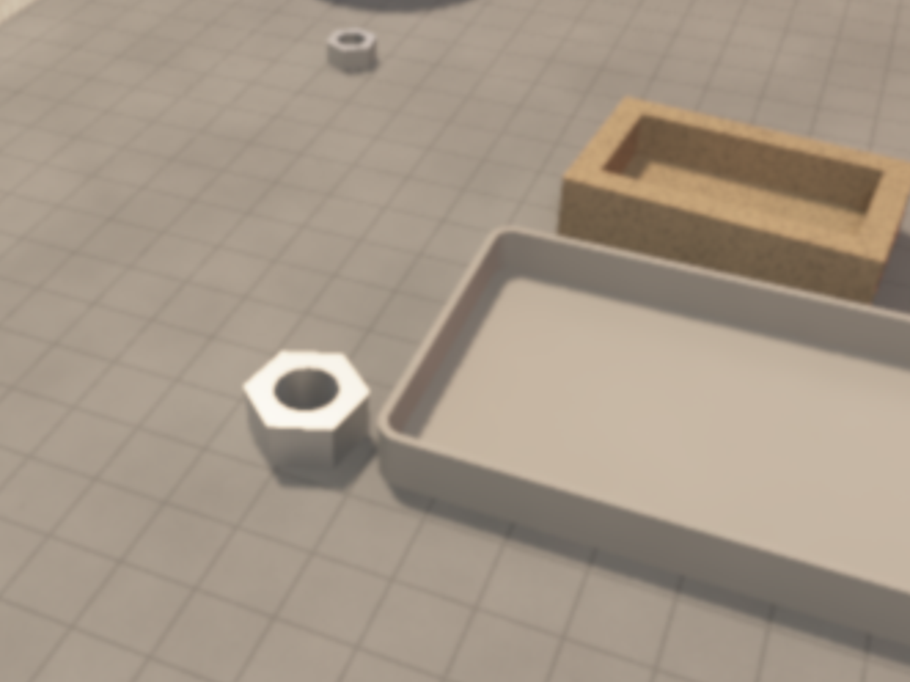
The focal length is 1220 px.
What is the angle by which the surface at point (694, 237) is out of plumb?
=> 0 deg
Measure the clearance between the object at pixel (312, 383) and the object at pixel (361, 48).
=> 17.3 centimetres
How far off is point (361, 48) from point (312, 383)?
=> 18.0 centimetres
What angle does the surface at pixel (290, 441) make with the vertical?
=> 1 deg
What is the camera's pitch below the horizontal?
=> 40 deg
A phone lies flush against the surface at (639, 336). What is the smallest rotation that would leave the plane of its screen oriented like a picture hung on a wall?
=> 90 deg
